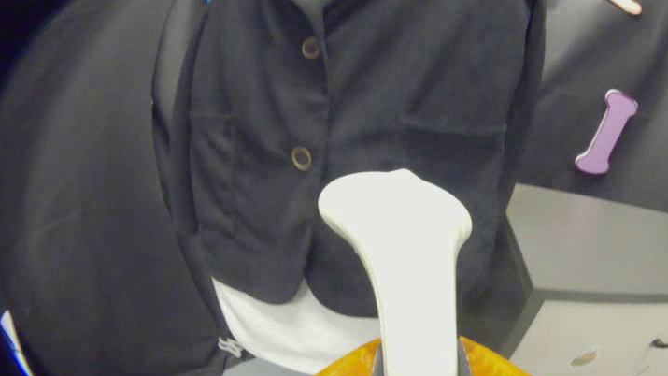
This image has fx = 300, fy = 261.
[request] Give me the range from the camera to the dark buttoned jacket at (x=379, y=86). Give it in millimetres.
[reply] 262
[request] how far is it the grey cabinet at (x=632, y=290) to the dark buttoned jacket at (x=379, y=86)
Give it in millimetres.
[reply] 329
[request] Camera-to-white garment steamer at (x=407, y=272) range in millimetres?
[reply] 125
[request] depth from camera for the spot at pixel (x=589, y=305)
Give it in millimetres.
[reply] 167
